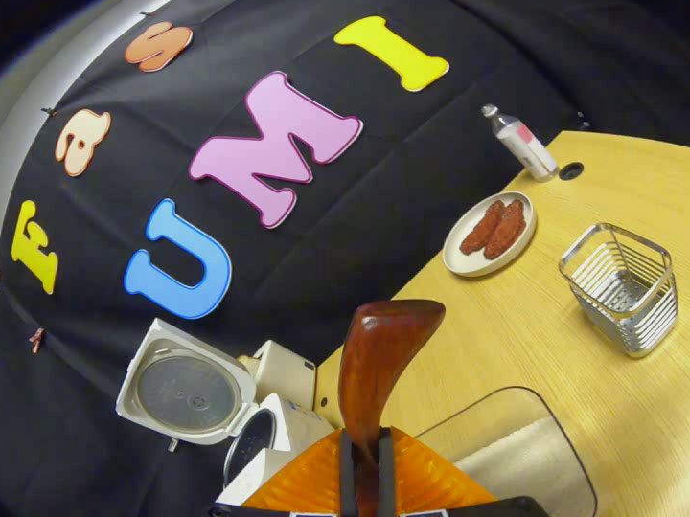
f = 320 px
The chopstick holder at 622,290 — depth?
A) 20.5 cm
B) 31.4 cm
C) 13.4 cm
A)
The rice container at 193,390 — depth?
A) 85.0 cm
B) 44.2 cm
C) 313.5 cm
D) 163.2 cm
B)
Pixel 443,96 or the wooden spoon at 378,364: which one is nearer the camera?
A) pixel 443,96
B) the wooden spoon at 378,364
B)
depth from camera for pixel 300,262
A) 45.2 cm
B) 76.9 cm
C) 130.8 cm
B)
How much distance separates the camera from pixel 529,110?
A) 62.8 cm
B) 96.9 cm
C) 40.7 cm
A)
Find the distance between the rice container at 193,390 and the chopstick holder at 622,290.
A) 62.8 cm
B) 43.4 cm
A)
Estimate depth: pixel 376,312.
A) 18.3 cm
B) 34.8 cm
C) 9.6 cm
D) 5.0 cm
C)
